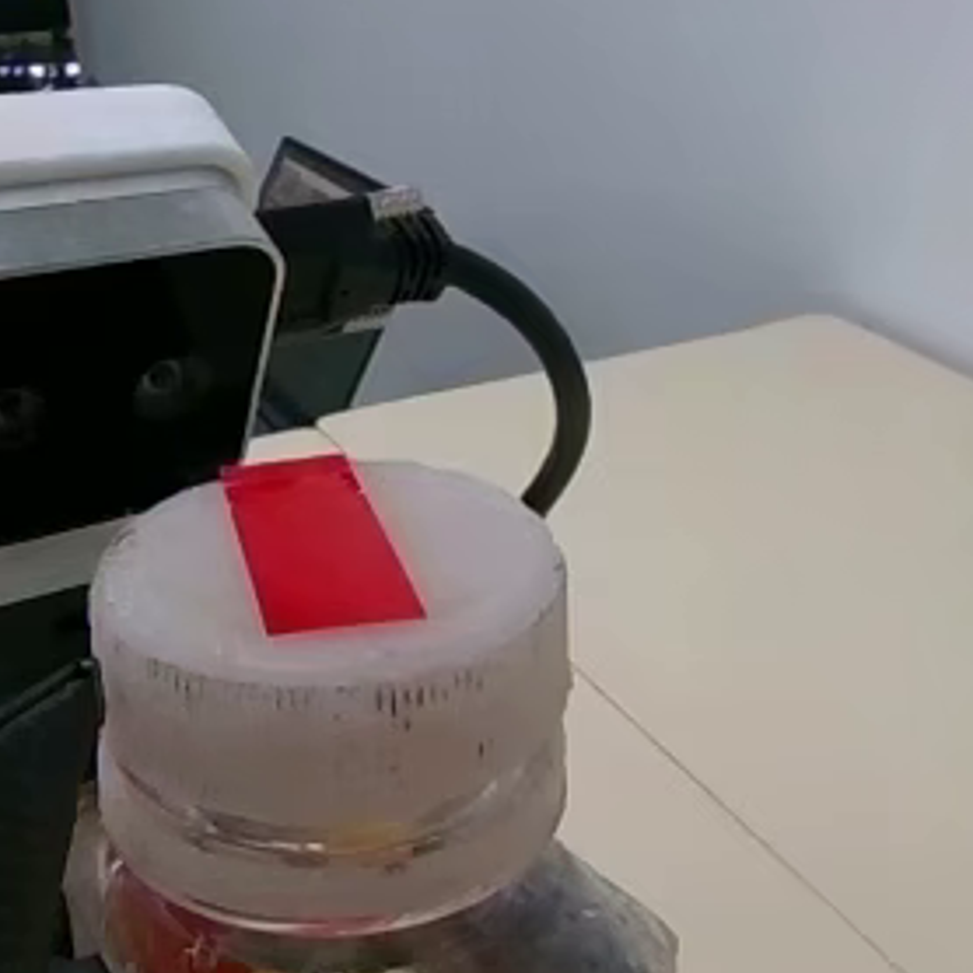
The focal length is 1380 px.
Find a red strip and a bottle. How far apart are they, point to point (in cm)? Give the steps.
Red strip: at (313, 537), depth ≈ 11.8 cm
Bottle: at (421, 936), depth ≈ 11.5 cm
Offset in the image plane ≈ 3.5 cm
Depth offset = 11.8 - 11.5 = 0.3 cm
Straight-line distance = √(offset in the image plane² + depth offset²) = √(3.5² + 0.3²) = 3.5 cm
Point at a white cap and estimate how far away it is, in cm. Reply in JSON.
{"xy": [376, 764], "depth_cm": 10.3}
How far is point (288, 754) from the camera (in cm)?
10.1
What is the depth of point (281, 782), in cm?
10.3
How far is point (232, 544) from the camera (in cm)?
11.8
